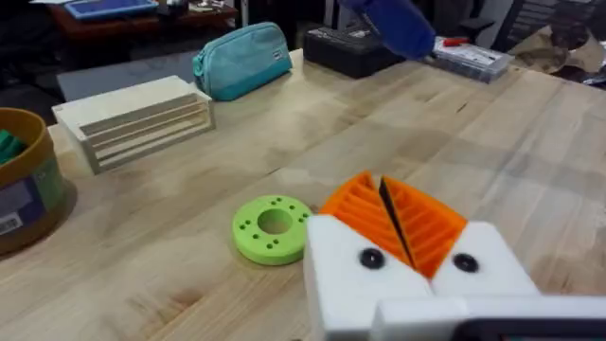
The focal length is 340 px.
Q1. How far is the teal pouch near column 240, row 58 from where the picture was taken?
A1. around 0.625 m

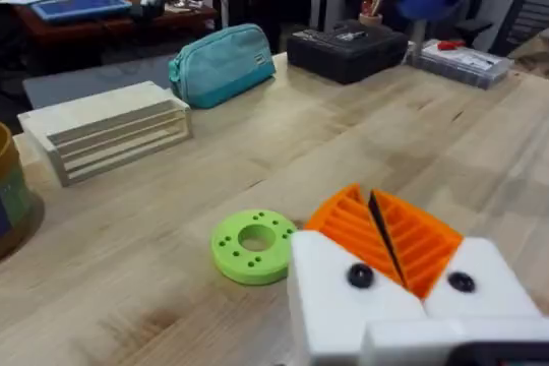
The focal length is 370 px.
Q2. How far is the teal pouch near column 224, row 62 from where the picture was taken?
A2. around 0.632 m

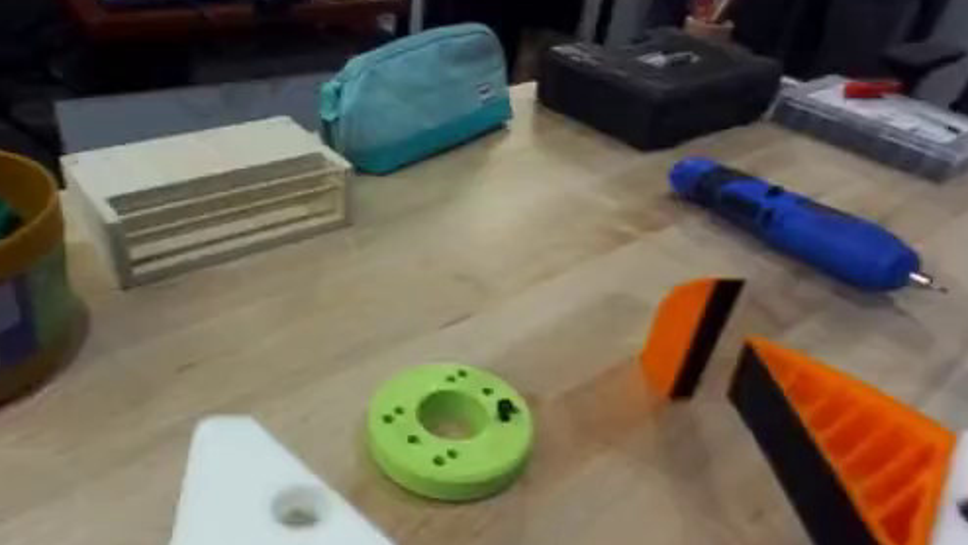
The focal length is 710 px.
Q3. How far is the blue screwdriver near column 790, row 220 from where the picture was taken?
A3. around 0.558 m

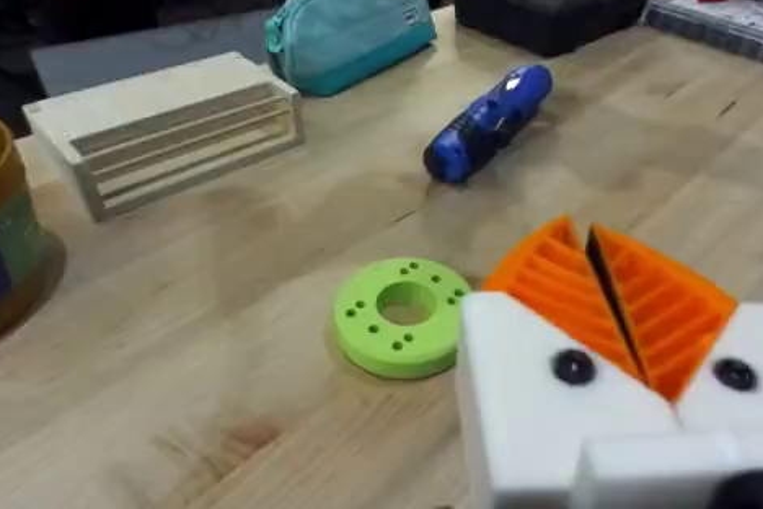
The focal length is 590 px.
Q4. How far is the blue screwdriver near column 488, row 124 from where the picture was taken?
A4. around 0.517 m

